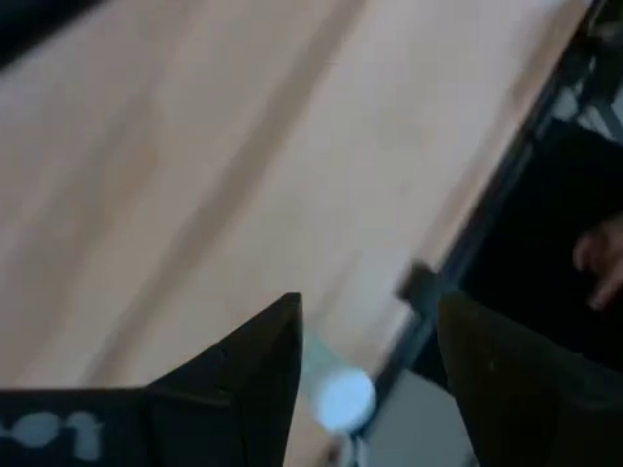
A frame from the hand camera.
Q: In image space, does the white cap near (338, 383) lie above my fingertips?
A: No.
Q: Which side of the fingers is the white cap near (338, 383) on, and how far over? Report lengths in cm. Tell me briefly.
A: Just about 1.0cm to the left.
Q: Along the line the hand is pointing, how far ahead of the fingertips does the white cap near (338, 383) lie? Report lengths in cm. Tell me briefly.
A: The white cap near (338, 383): 5.2cm.
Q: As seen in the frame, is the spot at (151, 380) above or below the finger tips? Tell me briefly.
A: The spot at (151, 380) appears below the finger tips in the frame.
